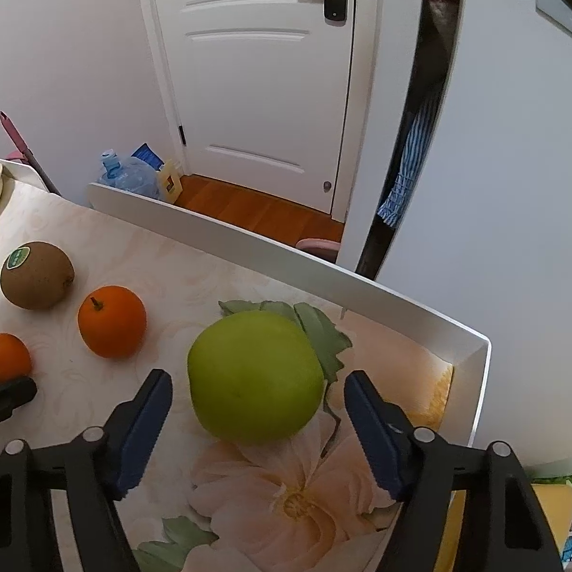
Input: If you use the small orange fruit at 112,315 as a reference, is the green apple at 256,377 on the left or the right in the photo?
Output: Right.
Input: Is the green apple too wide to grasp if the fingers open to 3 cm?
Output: Yes.
